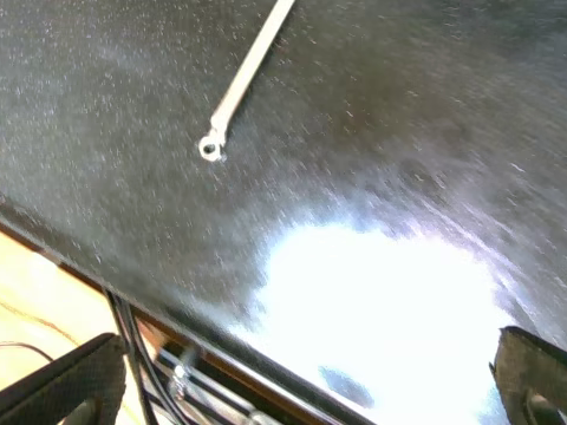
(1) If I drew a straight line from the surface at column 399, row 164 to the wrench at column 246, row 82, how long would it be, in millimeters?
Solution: 137
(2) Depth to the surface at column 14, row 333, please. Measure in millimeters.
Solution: 350
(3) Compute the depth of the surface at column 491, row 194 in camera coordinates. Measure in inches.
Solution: 11
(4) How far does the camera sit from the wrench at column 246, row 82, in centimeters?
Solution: 30
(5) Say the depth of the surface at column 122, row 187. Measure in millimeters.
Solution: 329
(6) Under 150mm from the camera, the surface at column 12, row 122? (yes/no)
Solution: No.
